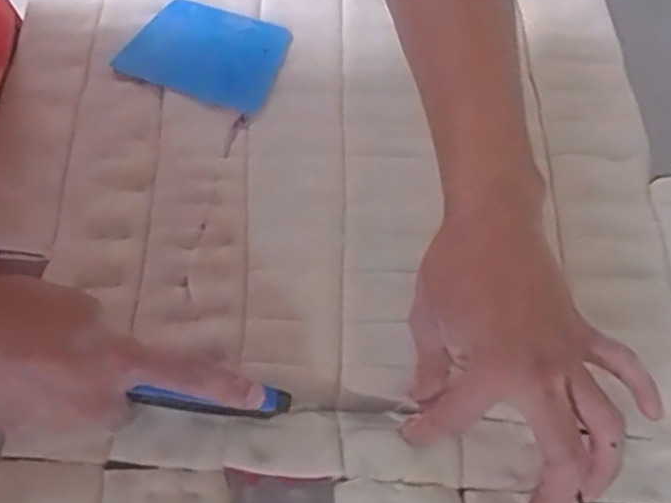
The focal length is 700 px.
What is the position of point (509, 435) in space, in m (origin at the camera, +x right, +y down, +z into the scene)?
(0.095, 0.102, 0.420)

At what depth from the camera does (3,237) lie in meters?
0.468

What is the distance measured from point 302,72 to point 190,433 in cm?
27.8

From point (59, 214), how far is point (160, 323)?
112 millimetres

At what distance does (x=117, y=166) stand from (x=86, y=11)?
0.544ft

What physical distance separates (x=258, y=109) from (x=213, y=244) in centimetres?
11.4

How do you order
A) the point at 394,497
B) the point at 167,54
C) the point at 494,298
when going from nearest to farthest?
the point at 494,298 < the point at 394,497 < the point at 167,54

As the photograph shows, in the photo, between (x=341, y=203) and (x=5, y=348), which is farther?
(x=341, y=203)

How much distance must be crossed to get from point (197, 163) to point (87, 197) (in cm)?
8.2

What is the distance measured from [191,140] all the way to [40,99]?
131mm

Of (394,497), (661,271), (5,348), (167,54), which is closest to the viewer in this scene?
(5,348)

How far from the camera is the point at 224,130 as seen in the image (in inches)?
20.08

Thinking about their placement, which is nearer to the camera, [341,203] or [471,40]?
[471,40]

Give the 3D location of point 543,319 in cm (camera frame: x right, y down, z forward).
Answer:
(10.0, 3.2, 36.4)

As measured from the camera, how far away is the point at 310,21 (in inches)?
21.73

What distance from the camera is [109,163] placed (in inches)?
19.61

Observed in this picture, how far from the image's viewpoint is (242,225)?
47.6 centimetres

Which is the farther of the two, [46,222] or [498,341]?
[46,222]

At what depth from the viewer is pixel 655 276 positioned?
46.9cm

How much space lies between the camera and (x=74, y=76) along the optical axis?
53.4 centimetres

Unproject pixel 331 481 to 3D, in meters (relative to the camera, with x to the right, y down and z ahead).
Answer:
(-0.005, 0.129, 0.411)

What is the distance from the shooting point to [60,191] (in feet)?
1.592

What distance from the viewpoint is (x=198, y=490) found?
1.313 feet
